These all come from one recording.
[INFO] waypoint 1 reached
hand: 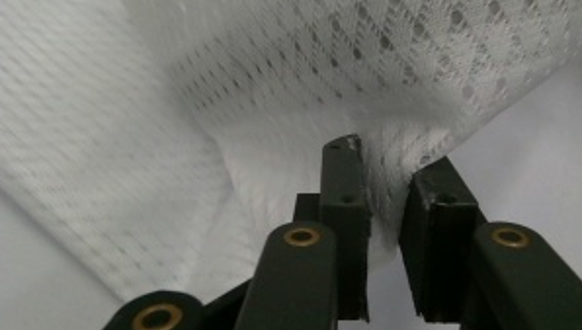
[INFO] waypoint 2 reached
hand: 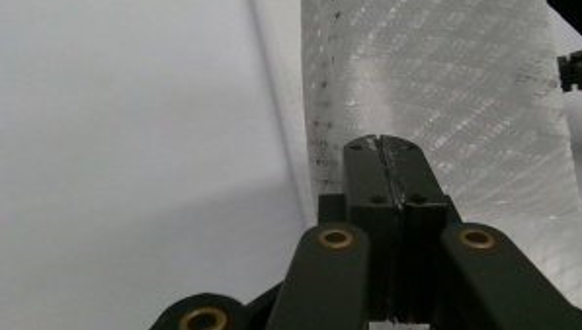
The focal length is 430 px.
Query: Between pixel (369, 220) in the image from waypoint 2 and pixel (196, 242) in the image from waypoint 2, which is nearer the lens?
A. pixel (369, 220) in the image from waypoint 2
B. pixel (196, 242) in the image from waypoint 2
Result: A
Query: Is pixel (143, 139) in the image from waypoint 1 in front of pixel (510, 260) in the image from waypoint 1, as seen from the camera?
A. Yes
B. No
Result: B
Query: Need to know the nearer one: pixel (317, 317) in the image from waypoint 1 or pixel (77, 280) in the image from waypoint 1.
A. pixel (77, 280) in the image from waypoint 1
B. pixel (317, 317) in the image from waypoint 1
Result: B
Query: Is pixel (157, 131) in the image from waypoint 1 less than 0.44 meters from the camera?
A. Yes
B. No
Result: A
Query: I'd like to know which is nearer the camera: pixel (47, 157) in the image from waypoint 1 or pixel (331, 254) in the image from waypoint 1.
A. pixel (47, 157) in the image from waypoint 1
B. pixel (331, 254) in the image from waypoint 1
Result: B
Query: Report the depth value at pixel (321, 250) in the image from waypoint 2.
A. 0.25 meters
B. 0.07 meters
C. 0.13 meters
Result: B
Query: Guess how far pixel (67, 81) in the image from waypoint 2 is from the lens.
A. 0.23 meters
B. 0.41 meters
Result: A
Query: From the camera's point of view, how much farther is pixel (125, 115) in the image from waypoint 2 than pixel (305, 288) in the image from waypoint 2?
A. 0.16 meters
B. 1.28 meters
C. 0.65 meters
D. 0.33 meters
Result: A
